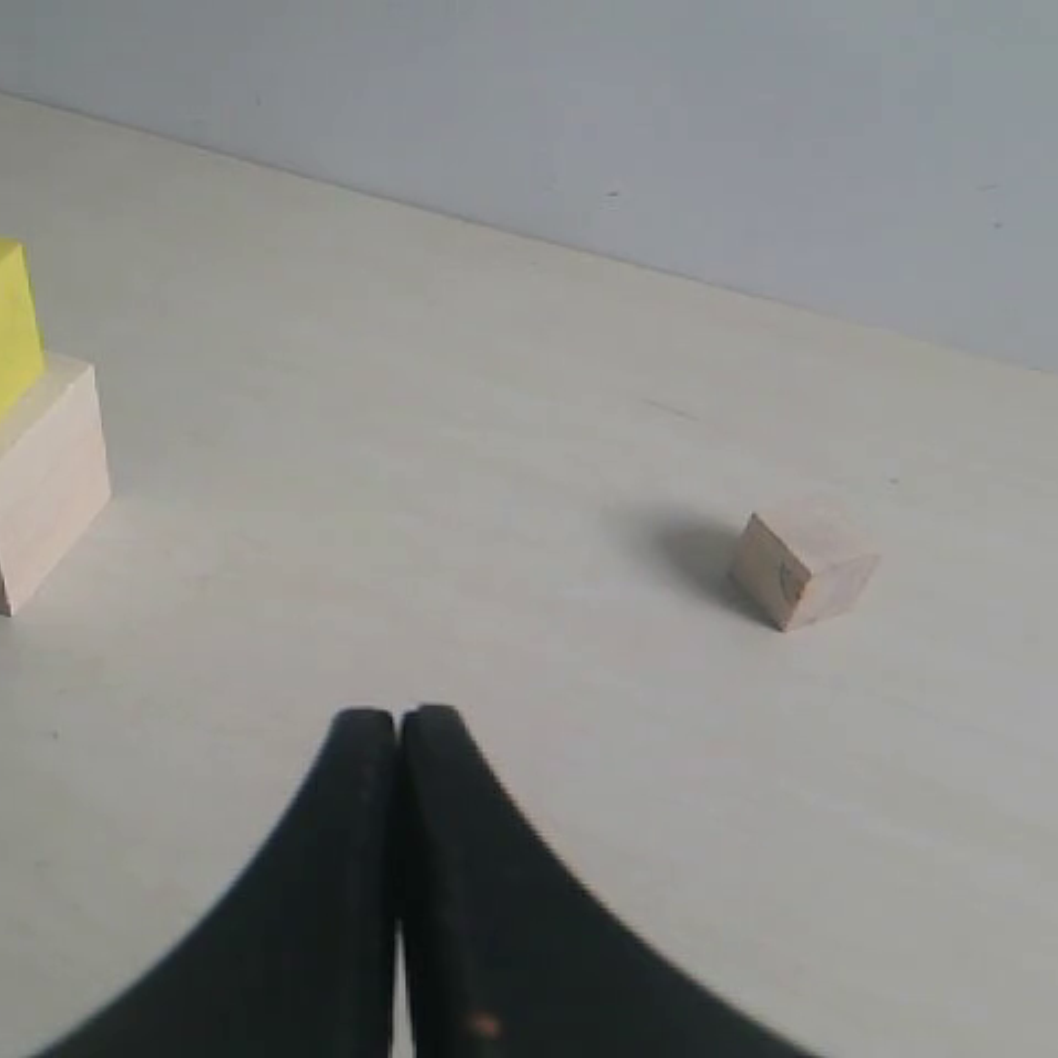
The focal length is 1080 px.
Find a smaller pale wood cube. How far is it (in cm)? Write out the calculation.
Location: (801, 563)
Opposite edges: (758, 512), (848, 609)
Apparent size = √((848 - 758)² + (609 - 512)²) = 132 px
True size ≈ 6.1 cm
Distance = focal length · true size / apparent size = 1080 · 6.1 / 132 = 49.9 cm
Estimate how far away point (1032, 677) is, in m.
0.48
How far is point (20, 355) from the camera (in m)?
0.43
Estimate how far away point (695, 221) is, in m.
0.67
